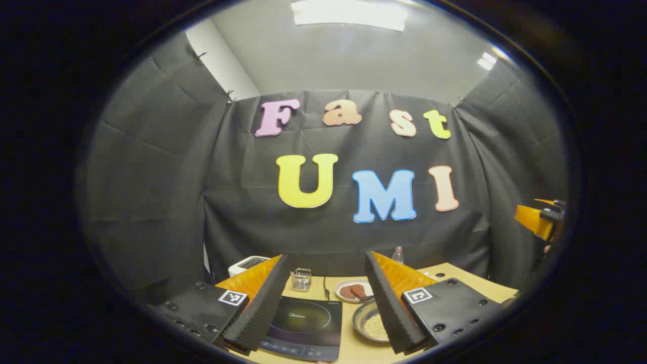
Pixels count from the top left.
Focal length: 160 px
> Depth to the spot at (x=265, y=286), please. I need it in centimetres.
8.4
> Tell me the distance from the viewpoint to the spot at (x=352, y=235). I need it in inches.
32.4
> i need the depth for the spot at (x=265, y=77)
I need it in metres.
1.928
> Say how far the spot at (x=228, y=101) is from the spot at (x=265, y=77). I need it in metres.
1.403
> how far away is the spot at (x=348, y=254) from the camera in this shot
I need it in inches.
31.5
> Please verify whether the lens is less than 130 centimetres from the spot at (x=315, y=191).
Yes
